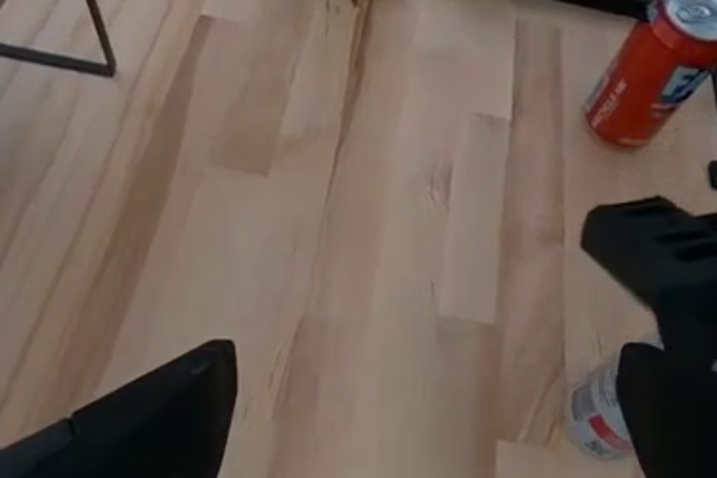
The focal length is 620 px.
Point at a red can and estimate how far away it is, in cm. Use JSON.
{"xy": [675, 46], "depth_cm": 43.3}
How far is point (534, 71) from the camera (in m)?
0.558
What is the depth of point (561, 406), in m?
0.418
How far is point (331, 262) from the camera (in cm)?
44.2
